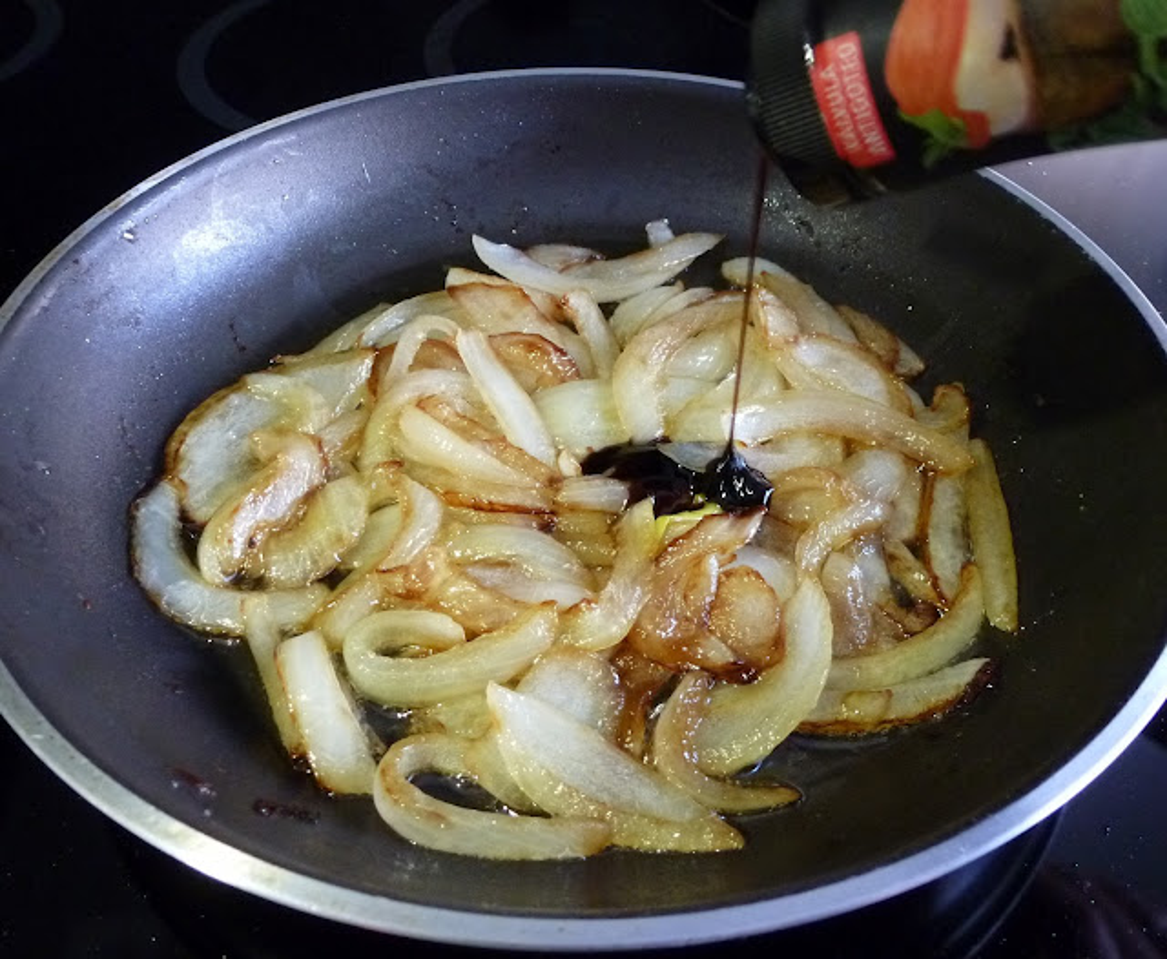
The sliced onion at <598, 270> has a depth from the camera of 0.433 metres.
